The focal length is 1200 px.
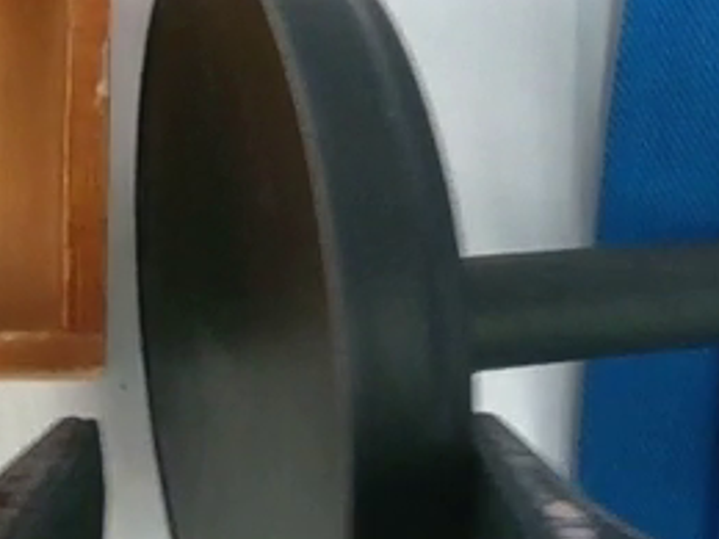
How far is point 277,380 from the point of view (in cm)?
14.2

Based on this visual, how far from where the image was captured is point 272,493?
0.146m

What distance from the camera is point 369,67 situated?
135mm

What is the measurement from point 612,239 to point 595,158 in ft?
0.067

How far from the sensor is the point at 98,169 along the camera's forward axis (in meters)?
0.178

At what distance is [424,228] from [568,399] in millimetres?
120

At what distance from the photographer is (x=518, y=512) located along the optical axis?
0.361 ft

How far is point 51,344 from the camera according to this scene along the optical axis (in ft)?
0.571

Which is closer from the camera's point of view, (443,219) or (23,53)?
(443,219)

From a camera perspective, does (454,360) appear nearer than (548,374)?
Yes

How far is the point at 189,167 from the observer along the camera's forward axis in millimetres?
169

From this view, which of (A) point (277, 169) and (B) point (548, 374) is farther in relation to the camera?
(B) point (548, 374)

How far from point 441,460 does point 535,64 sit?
5.45 inches

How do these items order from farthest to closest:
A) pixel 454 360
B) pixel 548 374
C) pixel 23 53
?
pixel 548 374 > pixel 23 53 > pixel 454 360

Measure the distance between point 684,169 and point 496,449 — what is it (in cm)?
12.0

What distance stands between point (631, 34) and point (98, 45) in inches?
4.33

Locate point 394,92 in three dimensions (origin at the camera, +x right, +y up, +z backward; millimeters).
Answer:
(4, 20, -135)

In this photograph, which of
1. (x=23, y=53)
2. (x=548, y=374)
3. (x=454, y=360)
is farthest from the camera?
(x=548, y=374)

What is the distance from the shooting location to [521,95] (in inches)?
9.69

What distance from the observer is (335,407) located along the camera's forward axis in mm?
127

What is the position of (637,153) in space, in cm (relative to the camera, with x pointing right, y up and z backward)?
(5.3, 2.2, -23.6)

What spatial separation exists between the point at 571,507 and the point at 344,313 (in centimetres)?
3.1

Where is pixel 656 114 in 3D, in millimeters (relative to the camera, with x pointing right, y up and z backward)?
(57, 30, -235)
